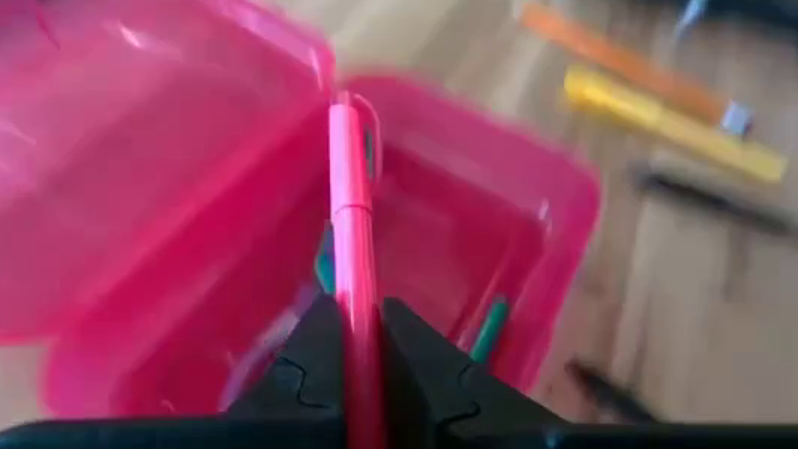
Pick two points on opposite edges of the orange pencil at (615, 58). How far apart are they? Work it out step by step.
Real size ≈ 17.0 cm
Edge pixels: (522, 12), (748, 125)
Apparent size = sqrt((748 - 522)^2 + (125 - 12)^2) = 253 px
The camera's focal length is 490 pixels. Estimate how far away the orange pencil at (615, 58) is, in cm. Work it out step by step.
Depth = focal length * real size / apparent size = 490 * 17.0 / 253 = 32.9 cm
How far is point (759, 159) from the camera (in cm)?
29.6
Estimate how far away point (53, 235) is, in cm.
22.0
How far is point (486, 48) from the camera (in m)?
0.337
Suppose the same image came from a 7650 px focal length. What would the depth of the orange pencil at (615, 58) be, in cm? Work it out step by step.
Depth = focal length * real size / apparent size = 7650 * 17.0 / 253 = 514.0 cm
